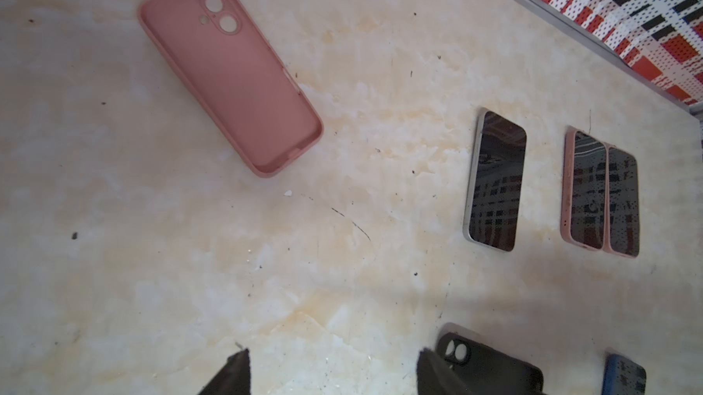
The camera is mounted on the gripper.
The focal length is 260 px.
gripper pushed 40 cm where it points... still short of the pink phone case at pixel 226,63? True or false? false
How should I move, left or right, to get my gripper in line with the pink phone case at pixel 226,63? That's left.
